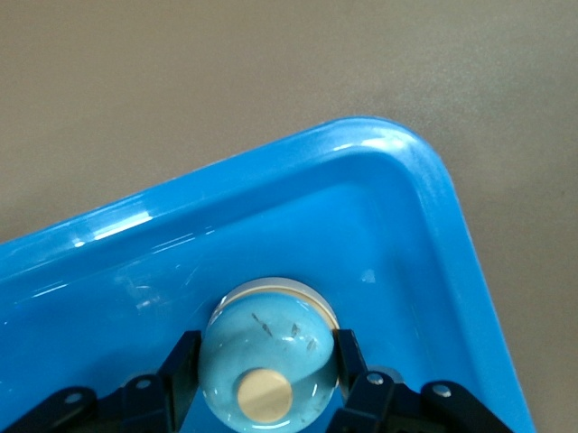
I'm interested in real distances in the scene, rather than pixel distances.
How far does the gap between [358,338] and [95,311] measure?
127 mm

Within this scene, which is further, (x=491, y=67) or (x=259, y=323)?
(x=491, y=67)

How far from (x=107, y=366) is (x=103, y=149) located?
10.5 cm

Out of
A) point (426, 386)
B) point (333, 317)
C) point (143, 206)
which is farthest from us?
point (333, 317)

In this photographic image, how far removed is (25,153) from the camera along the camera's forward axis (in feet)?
0.546

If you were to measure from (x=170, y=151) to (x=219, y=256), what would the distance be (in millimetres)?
55

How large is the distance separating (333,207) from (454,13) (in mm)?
105

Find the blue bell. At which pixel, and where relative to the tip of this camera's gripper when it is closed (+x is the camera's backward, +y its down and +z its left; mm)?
(267, 356), offset (36, -9, -2)

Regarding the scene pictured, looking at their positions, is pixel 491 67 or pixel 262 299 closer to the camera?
pixel 262 299

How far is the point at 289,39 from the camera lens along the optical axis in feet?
0.528

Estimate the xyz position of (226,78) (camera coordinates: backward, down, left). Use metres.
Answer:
(-0.162, -0.065, 0.030)

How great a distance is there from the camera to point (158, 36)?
0.531ft

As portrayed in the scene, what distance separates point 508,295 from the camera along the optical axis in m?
0.165

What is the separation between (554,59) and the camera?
159mm

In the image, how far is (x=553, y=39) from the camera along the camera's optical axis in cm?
15.8

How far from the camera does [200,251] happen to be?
0.164 meters

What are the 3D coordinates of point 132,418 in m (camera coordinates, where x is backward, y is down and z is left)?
(-0.090, 0.052, 0.041)

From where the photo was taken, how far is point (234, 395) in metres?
0.130
